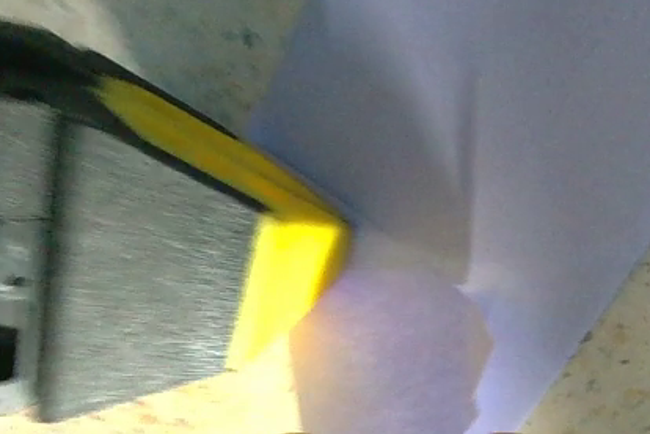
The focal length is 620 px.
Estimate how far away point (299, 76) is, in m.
0.154
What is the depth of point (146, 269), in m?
0.107
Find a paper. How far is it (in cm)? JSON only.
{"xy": [534, 36], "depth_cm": 13.2}
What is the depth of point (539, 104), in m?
0.132
